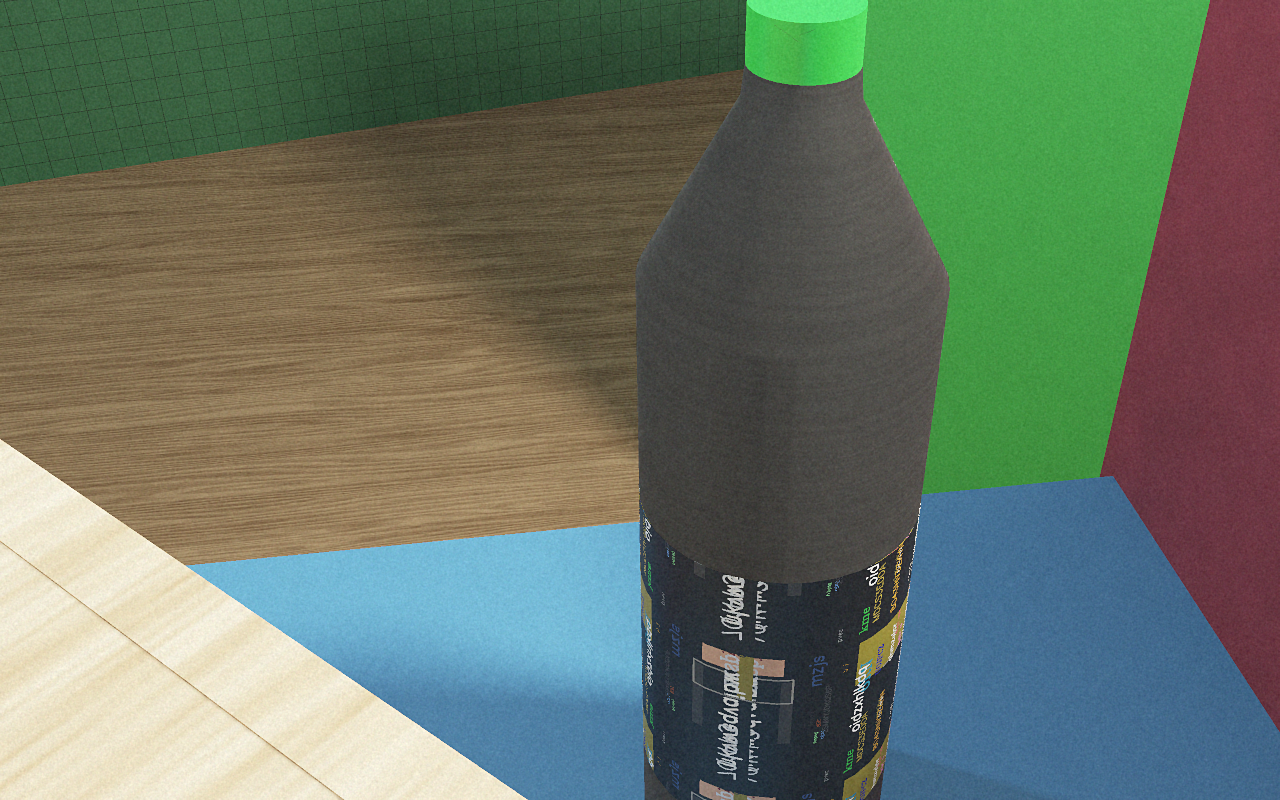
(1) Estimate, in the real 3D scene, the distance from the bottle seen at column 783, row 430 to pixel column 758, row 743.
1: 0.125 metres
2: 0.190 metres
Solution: 1
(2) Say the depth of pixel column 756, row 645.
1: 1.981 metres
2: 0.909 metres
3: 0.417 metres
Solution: 3
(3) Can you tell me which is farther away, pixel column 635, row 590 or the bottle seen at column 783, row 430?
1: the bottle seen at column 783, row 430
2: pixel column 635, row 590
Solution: 2
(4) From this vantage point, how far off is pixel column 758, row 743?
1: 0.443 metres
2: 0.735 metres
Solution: 1
